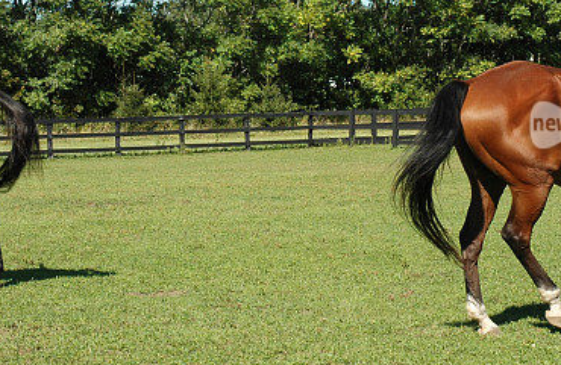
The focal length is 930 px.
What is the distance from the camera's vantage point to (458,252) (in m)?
8.06

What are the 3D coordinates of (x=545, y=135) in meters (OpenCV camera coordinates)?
(1.96, -0.35, 6.92)

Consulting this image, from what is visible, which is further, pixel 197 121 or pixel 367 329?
pixel 197 121

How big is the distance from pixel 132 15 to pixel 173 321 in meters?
33.0

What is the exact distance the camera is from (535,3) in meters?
43.1

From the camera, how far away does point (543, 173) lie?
6.91 meters

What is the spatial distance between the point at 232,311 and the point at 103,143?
23.0m

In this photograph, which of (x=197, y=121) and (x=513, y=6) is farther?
(x=513, y=6)

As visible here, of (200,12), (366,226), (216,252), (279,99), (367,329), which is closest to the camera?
(367,329)

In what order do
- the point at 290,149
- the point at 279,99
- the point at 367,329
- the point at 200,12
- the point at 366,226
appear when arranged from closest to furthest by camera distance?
the point at 367,329
the point at 366,226
the point at 290,149
the point at 279,99
the point at 200,12

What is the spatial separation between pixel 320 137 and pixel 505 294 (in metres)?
23.8

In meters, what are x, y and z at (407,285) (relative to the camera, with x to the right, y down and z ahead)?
(1.20, 0.97, 8.95)

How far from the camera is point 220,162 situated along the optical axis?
2452 centimetres

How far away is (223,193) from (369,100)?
26735 mm

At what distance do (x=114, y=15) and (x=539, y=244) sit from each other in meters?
30.7

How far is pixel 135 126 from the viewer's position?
31929 mm

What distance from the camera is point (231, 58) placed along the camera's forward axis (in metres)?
41.6

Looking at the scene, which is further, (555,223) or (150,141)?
(150,141)

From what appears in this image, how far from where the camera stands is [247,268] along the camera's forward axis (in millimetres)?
9804

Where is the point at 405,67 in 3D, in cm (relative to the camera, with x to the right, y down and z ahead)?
(573, -529, 4252)

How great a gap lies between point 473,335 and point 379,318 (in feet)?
2.98

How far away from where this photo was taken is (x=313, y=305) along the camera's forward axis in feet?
26.6

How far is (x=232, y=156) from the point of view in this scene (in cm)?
2650
